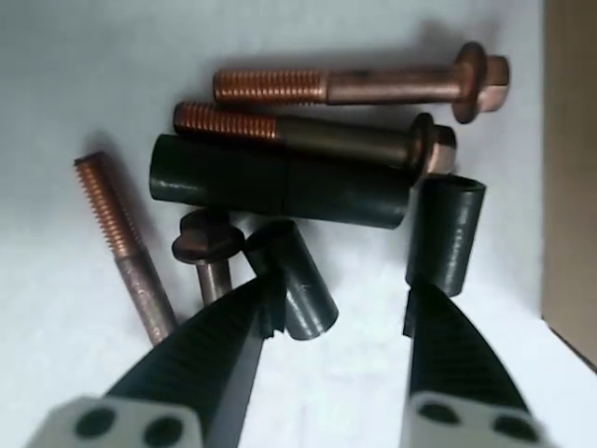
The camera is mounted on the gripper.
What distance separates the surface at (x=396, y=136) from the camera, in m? 0.107 meters
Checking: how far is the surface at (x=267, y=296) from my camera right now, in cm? 11.6 centimeters
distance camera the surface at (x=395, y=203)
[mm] 107 millimeters
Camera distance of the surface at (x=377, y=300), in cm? 13.6 centimeters
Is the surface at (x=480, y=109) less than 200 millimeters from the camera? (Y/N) Y
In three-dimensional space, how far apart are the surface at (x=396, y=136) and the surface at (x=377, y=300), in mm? 55 millimeters
